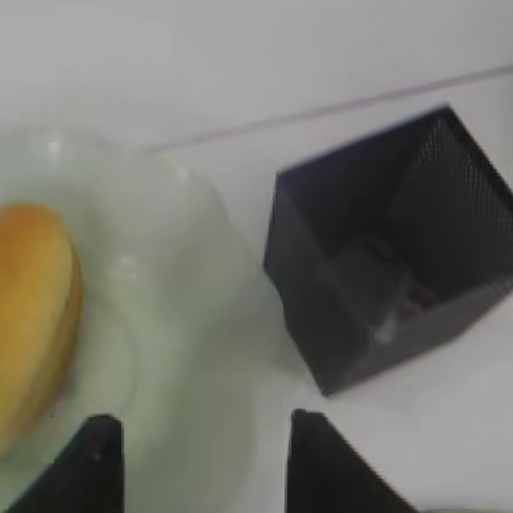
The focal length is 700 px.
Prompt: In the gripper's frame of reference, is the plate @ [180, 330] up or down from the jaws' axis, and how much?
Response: down by 7.1 cm

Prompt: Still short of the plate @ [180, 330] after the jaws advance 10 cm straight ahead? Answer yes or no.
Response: yes

